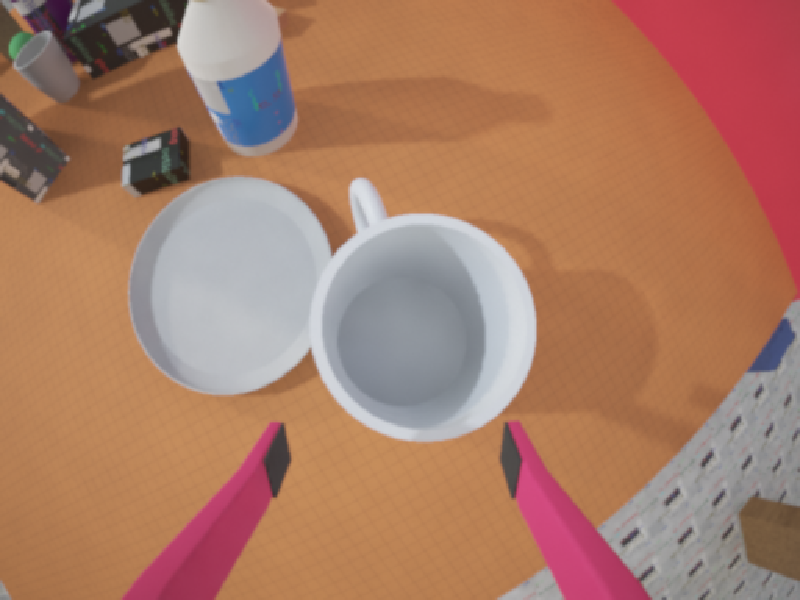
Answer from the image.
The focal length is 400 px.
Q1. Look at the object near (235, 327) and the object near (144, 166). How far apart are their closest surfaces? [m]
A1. 0.02

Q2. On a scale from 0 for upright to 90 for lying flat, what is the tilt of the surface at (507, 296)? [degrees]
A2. 0

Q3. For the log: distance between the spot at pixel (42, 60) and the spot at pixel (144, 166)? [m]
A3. 0.18

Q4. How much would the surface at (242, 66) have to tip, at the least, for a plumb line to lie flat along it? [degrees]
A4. 0

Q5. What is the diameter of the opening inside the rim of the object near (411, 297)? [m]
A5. 0.09

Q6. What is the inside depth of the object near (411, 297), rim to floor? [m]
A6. 0.10

